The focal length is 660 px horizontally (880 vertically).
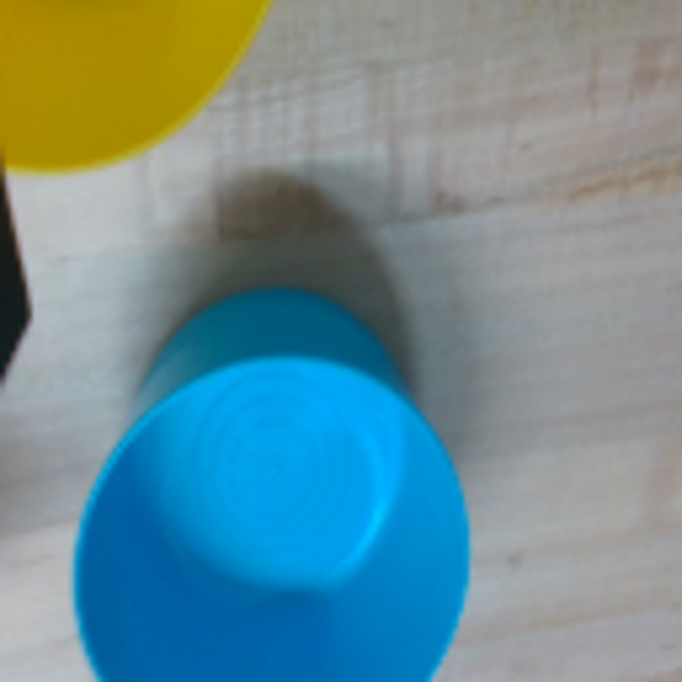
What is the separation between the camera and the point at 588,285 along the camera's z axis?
0.680 ft

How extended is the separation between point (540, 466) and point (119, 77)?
168 mm

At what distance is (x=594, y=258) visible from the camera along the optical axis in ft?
0.669

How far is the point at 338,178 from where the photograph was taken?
187 millimetres

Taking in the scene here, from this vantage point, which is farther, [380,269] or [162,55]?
[380,269]

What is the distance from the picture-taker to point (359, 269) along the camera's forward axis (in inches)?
7.77

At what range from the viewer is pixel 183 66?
138 millimetres

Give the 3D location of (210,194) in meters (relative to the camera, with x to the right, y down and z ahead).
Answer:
(-0.036, -0.030, 0.183)

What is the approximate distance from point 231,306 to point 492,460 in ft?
0.336

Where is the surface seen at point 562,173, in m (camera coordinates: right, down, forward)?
(0.064, -0.036, 0.194)

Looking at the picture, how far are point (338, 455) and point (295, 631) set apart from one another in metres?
0.052

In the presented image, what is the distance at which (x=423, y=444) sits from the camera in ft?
0.659

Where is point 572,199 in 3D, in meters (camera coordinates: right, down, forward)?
(0.068, -0.031, 0.196)

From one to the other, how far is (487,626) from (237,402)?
0.128 meters

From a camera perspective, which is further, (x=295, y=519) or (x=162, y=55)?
(x=295, y=519)

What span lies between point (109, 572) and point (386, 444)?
90 millimetres

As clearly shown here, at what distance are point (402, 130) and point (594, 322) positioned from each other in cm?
8.0

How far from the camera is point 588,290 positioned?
0.682ft

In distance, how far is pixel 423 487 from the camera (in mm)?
207

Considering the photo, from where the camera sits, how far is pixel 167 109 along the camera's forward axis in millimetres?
134
